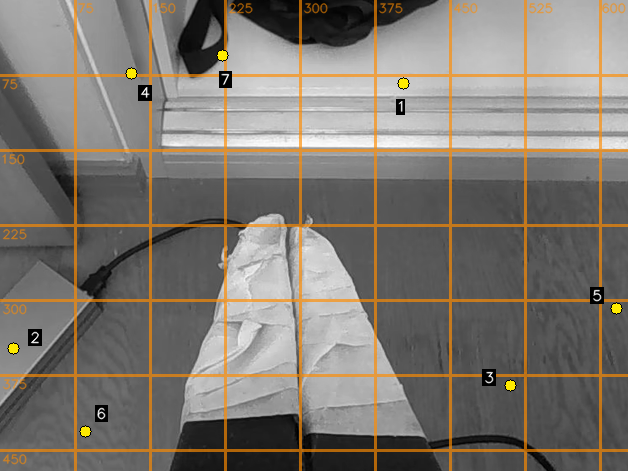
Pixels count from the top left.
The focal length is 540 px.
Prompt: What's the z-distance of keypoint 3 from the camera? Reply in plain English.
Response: Close to 29.3 inches.

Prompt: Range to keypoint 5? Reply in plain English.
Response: I'd estimate 31.8 inches.

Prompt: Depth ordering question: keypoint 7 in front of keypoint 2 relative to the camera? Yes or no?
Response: no

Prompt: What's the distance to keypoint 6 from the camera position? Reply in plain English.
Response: It's 25.9 inches away.

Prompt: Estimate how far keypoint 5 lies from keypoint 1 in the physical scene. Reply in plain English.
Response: The distance is about 17.4 inches.

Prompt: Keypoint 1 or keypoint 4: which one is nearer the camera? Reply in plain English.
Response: Keypoint 4 is nearer.

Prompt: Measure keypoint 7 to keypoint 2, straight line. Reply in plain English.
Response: Approximately 21.3 inches.

